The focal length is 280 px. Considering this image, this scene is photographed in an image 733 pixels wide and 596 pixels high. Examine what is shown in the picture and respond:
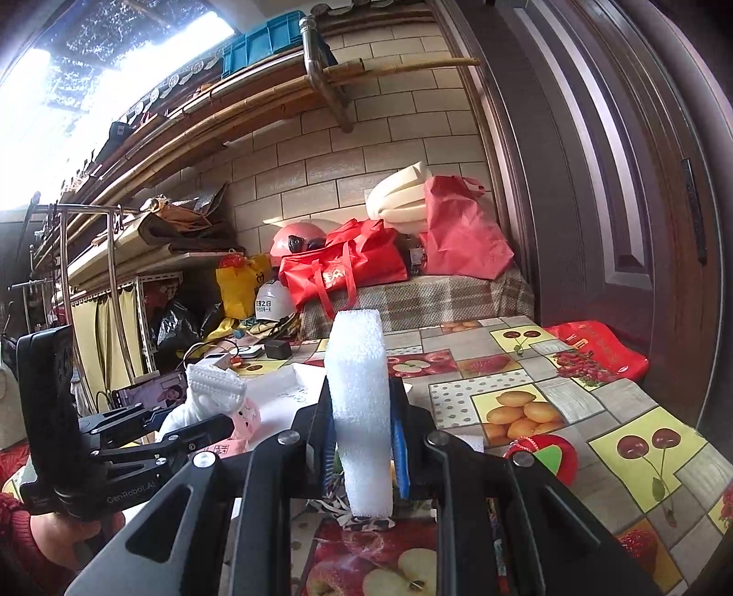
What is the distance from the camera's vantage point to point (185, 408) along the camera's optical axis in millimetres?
169

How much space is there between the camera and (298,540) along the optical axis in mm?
167

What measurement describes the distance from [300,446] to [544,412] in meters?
0.319

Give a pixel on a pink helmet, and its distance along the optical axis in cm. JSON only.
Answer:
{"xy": [293, 243], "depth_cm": 98.0}

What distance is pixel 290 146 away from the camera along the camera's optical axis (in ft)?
3.783

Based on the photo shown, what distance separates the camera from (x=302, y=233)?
3.313ft

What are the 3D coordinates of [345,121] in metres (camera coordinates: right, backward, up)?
(-0.074, -1.004, 0.803)

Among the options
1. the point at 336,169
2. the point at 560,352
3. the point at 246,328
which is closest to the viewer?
the point at 560,352

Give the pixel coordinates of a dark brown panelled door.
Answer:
[619, 206]

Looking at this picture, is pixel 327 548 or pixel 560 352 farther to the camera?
pixel 560 352

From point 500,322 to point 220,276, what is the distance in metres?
0.972

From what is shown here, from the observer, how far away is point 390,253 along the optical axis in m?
0.858

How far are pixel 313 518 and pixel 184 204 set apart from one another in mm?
1191

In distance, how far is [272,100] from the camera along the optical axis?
0.759m

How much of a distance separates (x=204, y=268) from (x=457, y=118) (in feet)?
4.557

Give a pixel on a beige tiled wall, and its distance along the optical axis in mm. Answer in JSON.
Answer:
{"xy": [367, 137], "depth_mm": 1090}

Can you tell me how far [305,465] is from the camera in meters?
0.072

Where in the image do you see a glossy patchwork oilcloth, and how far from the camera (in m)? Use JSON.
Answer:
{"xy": [573, 412], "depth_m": 0.248}

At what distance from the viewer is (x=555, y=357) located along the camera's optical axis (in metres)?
0.392

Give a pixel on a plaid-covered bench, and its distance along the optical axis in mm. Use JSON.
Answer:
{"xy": [422, 298], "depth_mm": 823}

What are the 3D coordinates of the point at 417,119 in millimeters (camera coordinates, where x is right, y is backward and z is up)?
(240, -1034, 851)

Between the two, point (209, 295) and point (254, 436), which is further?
point (209, 295)
